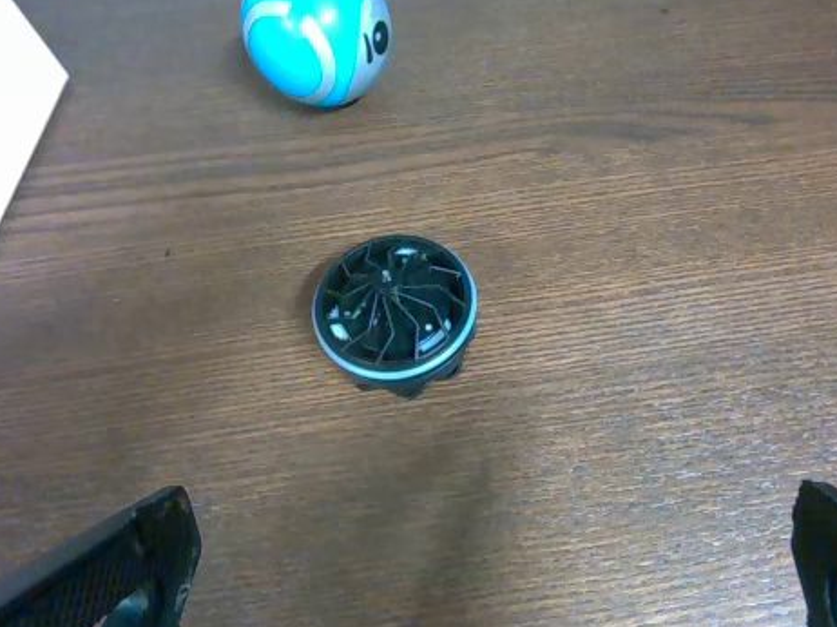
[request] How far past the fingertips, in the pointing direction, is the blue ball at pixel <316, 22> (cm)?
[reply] 17.0 cm
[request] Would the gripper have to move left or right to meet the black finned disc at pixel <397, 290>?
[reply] Left
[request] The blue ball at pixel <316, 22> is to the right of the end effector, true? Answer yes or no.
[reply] No
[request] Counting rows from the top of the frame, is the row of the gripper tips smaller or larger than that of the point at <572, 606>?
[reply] Smaller
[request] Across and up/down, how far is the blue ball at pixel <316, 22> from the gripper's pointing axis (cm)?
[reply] Left by 6.2 cm, up by 7.6 cm
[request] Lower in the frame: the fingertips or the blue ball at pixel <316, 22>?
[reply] The fingertips
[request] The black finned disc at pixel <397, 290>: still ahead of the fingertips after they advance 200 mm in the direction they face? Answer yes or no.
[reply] No
